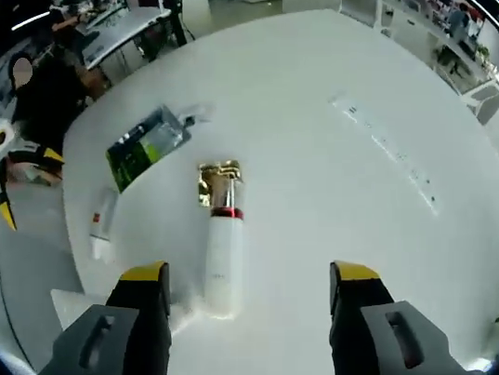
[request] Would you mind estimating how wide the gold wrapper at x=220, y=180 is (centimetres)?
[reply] 6.4
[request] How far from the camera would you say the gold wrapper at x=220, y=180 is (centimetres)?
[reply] 27.2
